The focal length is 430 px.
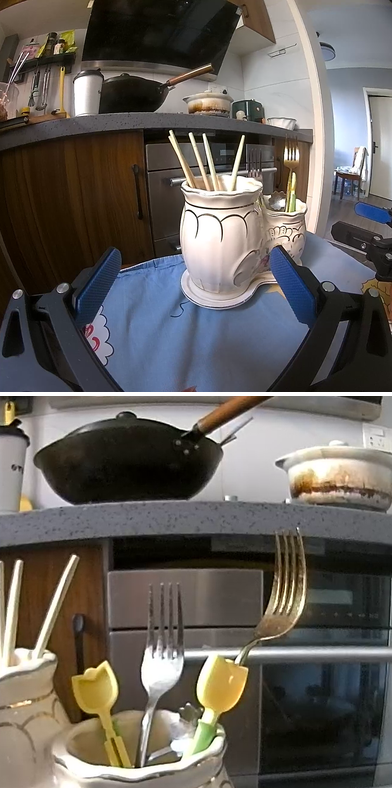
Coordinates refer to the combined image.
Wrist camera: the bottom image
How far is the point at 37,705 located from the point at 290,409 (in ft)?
3.876

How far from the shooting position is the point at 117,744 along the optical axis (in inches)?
8.17

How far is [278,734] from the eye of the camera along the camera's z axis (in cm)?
57.7

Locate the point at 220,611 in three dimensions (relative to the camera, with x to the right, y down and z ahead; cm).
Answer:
(3.2, 2.5, 56.8)

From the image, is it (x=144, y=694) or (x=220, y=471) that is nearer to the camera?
(x=144, y=694)

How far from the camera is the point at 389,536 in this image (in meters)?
0.559

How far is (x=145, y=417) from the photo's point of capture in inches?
44.72

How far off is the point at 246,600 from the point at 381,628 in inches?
8.03

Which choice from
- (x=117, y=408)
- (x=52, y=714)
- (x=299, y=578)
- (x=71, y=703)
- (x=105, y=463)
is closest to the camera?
(x=52, y=714)

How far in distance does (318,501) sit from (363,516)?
11.67 inches

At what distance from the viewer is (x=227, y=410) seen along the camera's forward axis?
2.029 feet

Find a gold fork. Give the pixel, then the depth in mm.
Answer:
[280, 601], 226 mm

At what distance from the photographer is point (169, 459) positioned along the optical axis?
2.399 ft

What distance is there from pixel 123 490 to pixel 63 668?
364 mm

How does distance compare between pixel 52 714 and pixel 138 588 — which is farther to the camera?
pixel 138 588

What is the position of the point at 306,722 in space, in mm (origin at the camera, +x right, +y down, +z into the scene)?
(158, 179, 579)

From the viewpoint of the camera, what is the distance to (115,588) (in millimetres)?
555

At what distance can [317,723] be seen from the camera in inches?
22.88

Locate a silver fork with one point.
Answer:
(160, 665)
